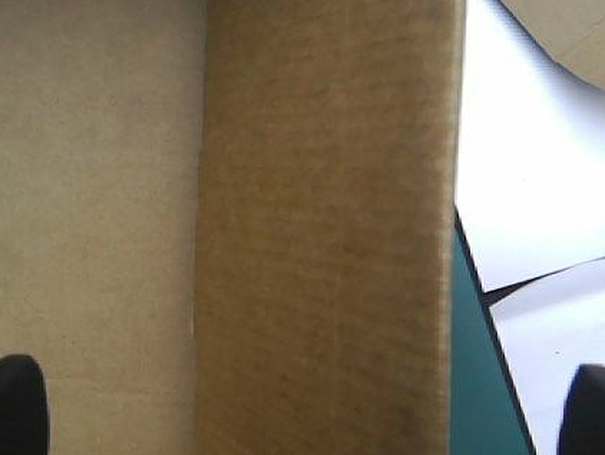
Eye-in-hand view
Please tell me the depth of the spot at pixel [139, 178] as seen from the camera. As far as I can tell, the spot at pixel [139, 178] is 10.0 inches from the camera.
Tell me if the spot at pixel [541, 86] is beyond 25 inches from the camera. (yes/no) No.
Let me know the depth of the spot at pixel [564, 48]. The range from the camera to the spot at pixel [564, 48] is 11.9 inches.
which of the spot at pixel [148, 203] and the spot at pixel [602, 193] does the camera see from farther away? Comparing the spot at pixel [148, 203] with the spot at pixel [602, 193], the object at greater depth is the spot at pixel [602, 193].
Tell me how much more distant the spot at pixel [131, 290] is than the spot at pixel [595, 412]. Behind the spot at pixel [595, 412], at a greater camera distance, sits the spot at pixel [131, 290], by 5.6 inches.
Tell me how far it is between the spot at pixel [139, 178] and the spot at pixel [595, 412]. The distance of the spot at pixel [139, 178] from the spot at pixel [595, 412] is about 7.2 inches.
